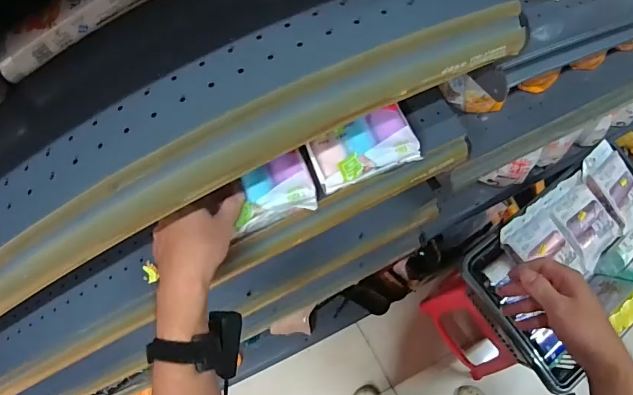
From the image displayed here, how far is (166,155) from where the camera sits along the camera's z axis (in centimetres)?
30.6

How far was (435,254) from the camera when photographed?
1255 millimetres

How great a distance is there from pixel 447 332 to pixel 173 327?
1.131 metres

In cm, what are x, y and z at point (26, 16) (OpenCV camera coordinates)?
(-26.4, -16.9, 33.6)

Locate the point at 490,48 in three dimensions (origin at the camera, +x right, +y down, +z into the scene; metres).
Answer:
(0.141, -0.126, 0.350)

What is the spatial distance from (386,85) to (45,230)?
0.906 ft

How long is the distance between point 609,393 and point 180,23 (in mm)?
553

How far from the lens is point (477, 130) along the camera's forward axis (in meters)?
0.750

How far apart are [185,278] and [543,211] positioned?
0.705 meters

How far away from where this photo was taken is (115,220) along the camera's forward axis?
0.319m

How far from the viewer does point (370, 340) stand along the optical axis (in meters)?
1.451

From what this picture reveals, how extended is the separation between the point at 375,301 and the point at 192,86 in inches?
42.87

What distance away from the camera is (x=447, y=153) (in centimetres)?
56.8

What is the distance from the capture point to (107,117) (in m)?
0.346

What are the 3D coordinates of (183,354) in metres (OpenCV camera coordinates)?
(-0.125, 0.143, 0.399)

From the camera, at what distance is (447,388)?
1371mm

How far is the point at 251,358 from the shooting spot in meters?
1.335
